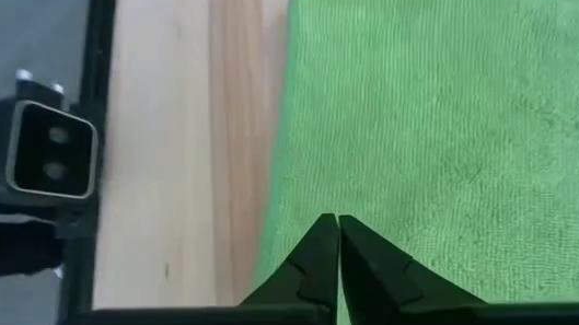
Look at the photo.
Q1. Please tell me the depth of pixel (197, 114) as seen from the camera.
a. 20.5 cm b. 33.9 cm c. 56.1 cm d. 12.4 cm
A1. a.

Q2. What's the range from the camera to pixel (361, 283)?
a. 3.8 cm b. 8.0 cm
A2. b.

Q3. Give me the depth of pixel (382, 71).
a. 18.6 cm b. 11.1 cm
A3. a.

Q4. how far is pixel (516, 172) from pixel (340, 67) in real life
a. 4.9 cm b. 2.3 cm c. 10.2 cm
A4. c.

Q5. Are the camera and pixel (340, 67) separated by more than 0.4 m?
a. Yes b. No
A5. b.

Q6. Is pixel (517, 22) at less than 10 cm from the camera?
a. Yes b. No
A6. b.

